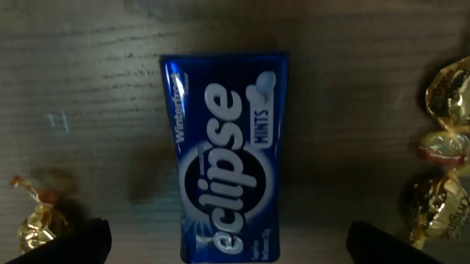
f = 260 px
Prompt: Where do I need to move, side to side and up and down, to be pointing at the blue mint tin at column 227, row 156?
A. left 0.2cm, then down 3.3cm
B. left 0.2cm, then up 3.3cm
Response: B.

